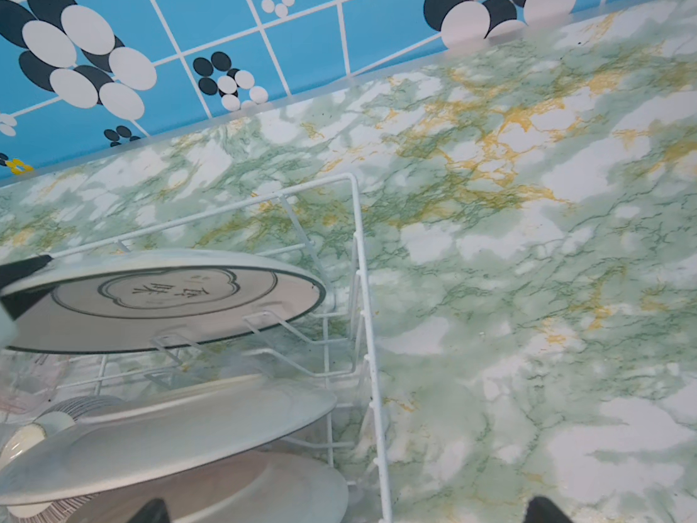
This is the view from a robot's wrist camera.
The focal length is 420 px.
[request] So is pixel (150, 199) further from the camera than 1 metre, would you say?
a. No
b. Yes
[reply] a
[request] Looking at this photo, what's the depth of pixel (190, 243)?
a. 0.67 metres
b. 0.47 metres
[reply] b
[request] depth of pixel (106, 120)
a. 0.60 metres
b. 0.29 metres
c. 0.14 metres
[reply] a
